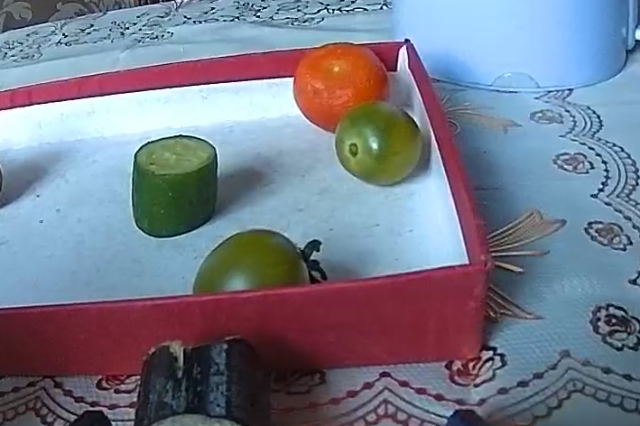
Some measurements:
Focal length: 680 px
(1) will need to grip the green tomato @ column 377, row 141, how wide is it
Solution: Approximately 34 mm.
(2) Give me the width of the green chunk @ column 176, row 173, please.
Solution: Approximately 32 mm.
